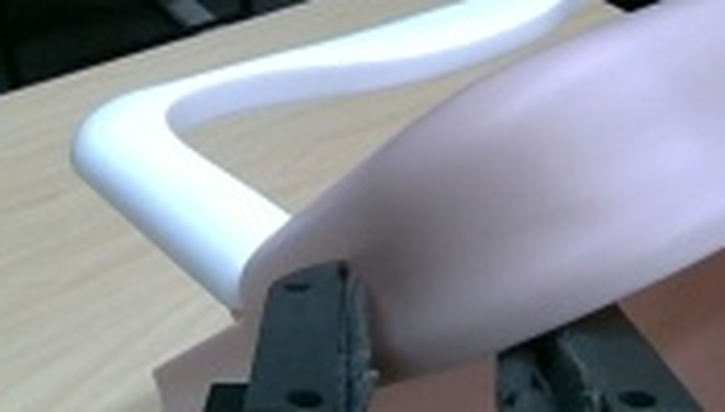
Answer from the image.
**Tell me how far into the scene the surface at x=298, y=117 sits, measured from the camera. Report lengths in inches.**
22.5 in

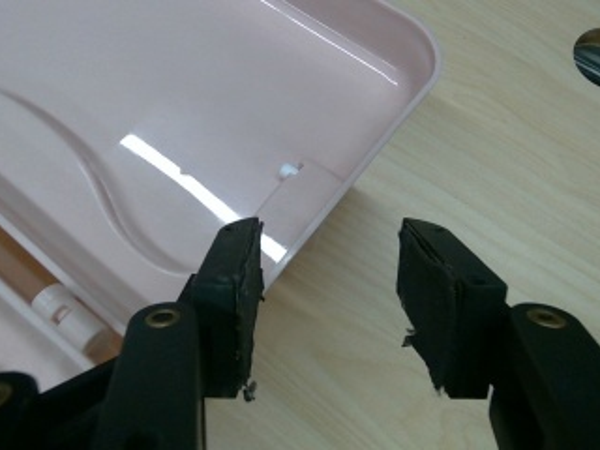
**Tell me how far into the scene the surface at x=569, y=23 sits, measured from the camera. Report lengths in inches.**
11.2 in

